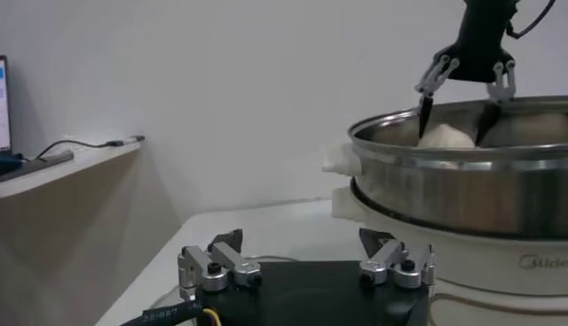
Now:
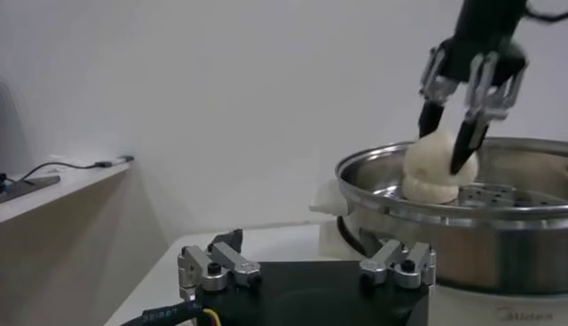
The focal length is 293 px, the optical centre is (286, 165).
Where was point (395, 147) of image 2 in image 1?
[409, 113]
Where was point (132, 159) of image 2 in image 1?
[143, 138]
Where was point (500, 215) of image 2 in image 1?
[521, 155]
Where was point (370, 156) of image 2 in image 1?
[384, 122]
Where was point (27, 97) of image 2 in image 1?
[39, 79]
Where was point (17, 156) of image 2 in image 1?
[32, 138]
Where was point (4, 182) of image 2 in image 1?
[20, 161]
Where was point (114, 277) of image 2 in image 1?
[129, 256]
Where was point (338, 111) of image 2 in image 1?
[348, 83]
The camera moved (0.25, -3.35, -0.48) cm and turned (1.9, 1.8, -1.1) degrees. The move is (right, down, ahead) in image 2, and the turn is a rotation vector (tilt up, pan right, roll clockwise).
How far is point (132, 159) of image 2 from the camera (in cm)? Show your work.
Same point in image 1: (143, 138)
Lens distortion: small
Corrected for the turn = (143, 138) rotated by (-1.9, -1.8, 1.1) degrees = (132, 145)
Disparity in y = 145 − 159 = -14 px
Pixels from centre = 145 − 165 = -20 px
Depth = (focal length × move down − pixels from centre × move ahead) ÷ disparity = (293 × (-3.35) − (-20) × (-0.48)) ÷ (-14) = (-981.55 − 9.6) ÷ (-14) = -991.15 ÷ (-14) = 70.8 cm
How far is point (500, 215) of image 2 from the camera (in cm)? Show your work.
Same point in image 1: (521, 155)
Lens distortion: small
Corrected for the turn = (521, 155) rotated by (-1.9, -1.8, 1.1) degrees = (506, 169)
Disparity in y = 169 − 215 = -46 px
Pixels from centre = 169 − 165 = 4 px
Depth = (focal length × move down − pixels from centre × move ahead) ÷ disparity = (293 × (-3.35) − 4 × (-0.48)) ÷ (-46) = (-981.55 − (-1.92)) ÷ (-46) = -979.63 ÷ (-46) = 21.3 cm
